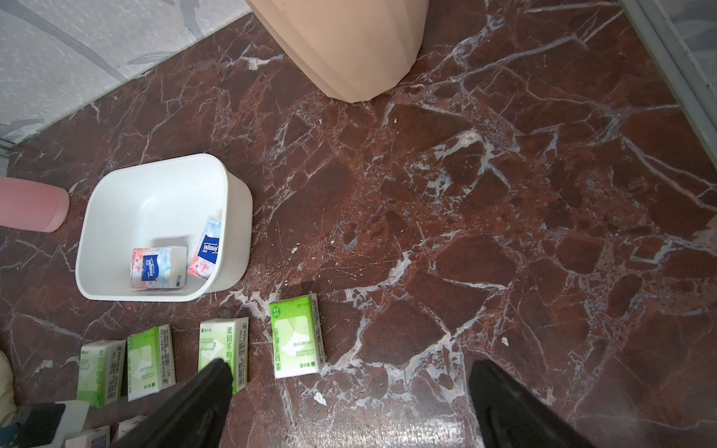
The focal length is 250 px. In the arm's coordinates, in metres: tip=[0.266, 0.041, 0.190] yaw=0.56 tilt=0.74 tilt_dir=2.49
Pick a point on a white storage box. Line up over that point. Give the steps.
White storage box: pixel (155, 166)
Where the gripper would land: (405, 315)
Offset right in the image ≈ -0.307 m
Offset up in the image ≈ 0.170 m
Image right, in the arm's axes = (cos(yaw), sin(yaw)) = (cos(0.56), sin(0.56)) = (0.847, 0.531)
Image up, in the arm's axes = (-sin(yaw), cos(yaw)) = (-0.531, 0.847)
Move = offset right × image right + offset up × image up = -0.307 × (0.847, 0.531) + 0.170 × (-0.531, 0.847) = (-0.350, -0.019) m
New position = tip + move = (0.266, 0.041) + (-0.350, -0.019) = (-0.084, 0.022) m
Length of the move = √((-0.350)² + (-0.019)²) = 0.351 m
Lined up to begin with (within 0.02 m)? 0.351 ≥ 0.02, so no
